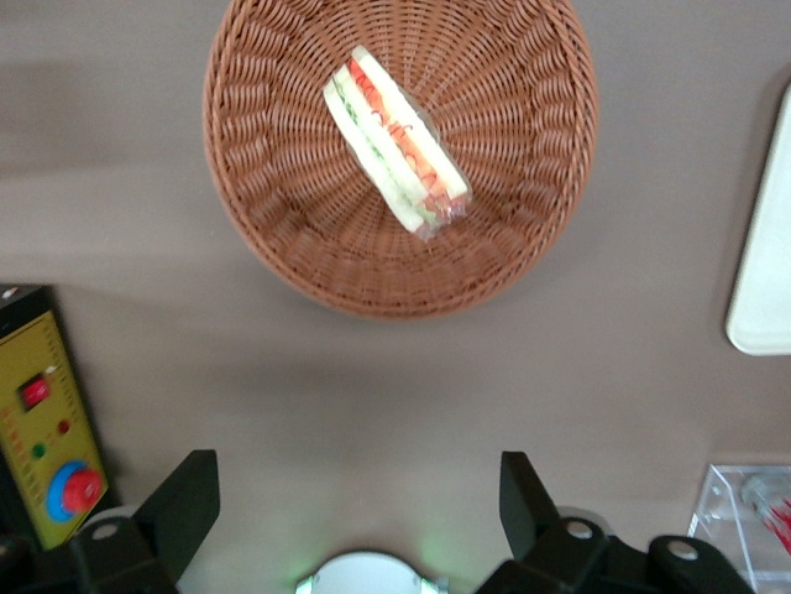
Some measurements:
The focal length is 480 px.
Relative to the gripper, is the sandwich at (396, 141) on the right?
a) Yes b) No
a
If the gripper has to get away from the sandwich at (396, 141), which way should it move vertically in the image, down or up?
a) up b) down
b
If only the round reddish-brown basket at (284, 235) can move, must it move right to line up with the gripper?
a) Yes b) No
a
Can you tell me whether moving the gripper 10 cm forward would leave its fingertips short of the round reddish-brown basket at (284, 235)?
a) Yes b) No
a
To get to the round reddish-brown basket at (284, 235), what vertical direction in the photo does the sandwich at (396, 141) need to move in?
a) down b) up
a
